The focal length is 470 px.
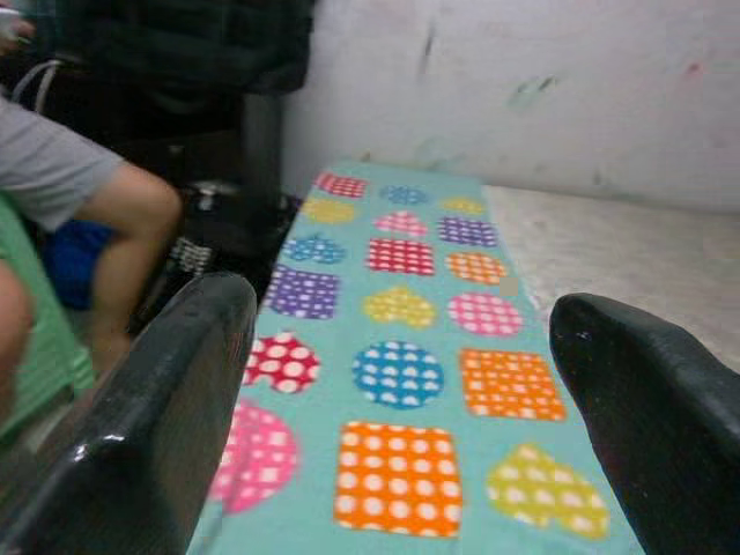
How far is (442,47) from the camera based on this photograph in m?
1.276

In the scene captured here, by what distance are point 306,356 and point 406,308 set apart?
8.06 inches

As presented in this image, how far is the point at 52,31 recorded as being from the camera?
102.5cm

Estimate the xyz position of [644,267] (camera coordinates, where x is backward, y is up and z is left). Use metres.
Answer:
(-1.031, 0.019, -0.583)

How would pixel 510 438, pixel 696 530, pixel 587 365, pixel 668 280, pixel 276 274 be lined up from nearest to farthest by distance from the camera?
pixel 696 530, pixel 587 365, pixel 510 438, pixel 276 274, pixel 668 280

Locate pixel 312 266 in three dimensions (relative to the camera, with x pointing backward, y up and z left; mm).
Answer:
(-854, 17, 113)

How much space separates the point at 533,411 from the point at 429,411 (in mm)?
137

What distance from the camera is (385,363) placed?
0.654m

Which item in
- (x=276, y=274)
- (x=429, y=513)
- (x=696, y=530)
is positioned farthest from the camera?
(x=276, y=274)

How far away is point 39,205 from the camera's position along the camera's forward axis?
2.627 ft

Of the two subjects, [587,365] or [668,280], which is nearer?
[587,365]

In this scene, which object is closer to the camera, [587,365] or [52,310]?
[587,365]

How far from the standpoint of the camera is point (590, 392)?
8.8 centimetres

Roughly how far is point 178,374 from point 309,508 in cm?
44.0

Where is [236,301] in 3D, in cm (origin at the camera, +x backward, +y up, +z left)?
(-8.9, -0.5, 2.6)

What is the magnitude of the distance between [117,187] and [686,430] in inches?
37.43

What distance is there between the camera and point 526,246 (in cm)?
105.1

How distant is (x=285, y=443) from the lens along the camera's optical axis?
51.4cm

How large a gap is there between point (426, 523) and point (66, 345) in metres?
0.788

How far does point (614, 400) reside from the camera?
8.0 cm

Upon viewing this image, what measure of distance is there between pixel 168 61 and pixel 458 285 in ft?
2.332

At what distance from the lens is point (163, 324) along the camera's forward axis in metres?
0.074

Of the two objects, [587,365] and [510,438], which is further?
[510,438]
